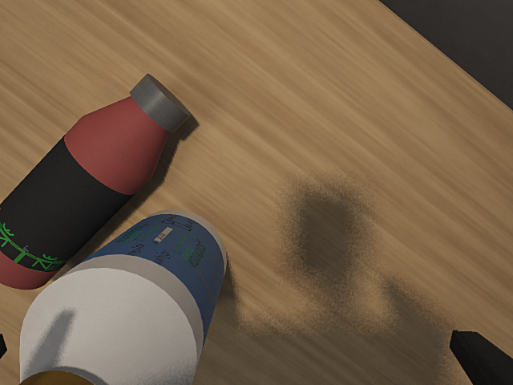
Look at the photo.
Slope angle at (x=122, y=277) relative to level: 57 deg
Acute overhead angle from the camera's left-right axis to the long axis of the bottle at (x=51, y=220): 44 deg
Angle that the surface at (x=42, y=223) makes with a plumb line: 79 deg
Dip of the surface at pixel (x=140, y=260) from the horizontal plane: 89 deg
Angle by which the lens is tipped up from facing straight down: 9 deg
